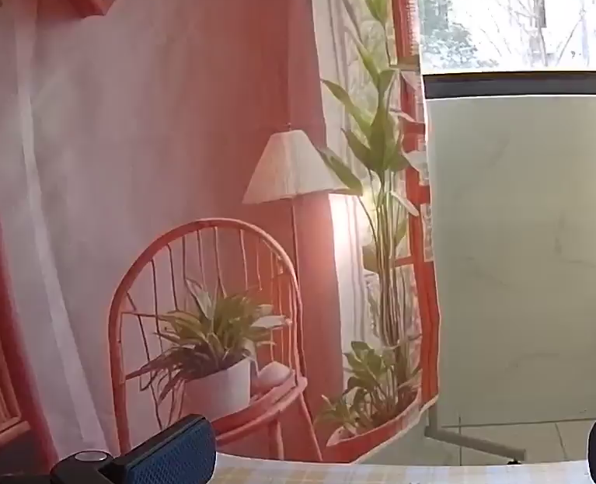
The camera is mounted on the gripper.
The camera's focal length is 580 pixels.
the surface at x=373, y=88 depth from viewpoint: 124 centimetres.
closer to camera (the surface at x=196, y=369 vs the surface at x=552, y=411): The surface at x=196, y=369.
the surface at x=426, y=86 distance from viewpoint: 158 centimetres.
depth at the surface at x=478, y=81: 155 centimetres.
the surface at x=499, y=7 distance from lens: 154 centimetres.
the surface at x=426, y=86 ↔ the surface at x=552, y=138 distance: 38 centimetres.
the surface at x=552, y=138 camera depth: 147 centimetres.
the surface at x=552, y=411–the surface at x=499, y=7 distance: 123 centimetres.
